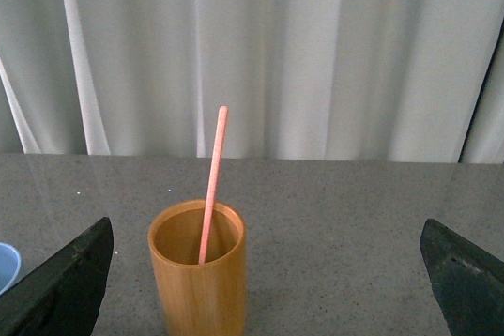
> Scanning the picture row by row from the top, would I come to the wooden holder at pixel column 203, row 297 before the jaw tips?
No
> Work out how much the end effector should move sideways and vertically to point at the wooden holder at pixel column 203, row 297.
Left: 29 mm, down: 187 mm
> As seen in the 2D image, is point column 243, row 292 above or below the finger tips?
Below
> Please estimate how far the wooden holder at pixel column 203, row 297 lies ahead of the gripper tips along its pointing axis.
122 mm
